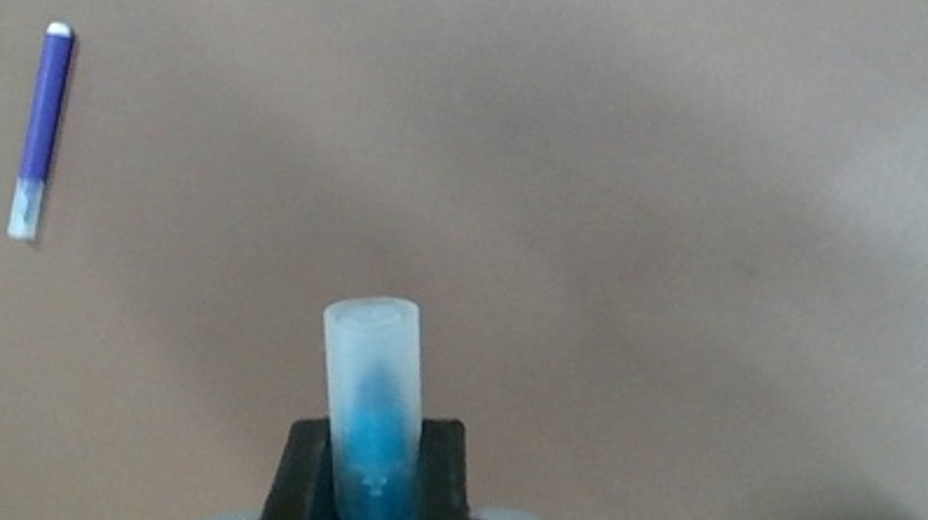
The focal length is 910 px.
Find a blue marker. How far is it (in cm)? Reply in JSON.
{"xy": [43, 125], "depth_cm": 54.9}
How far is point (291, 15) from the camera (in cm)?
49.4
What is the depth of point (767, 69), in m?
0.388
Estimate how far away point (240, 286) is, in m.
0.487
